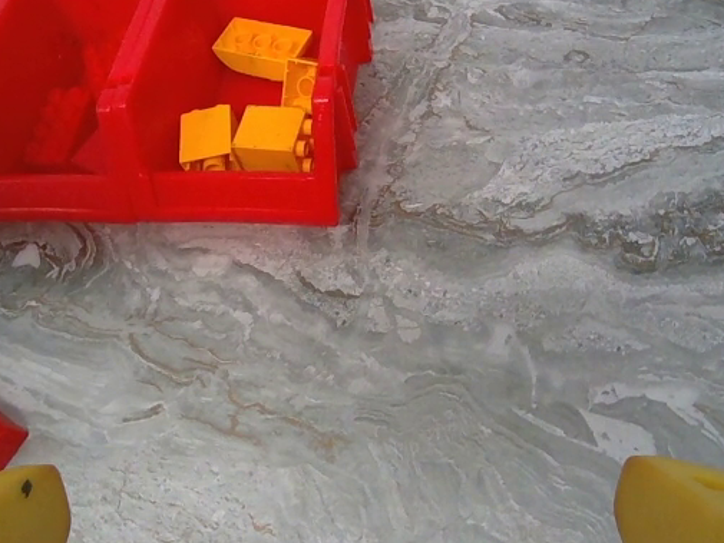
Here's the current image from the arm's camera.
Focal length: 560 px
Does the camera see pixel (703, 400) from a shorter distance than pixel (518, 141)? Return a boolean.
true
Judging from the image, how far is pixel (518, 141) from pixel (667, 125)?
8.1 cm
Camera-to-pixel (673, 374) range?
26.1 cm
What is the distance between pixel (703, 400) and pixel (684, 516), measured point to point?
20.8 cm
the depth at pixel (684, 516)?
7.8 cm
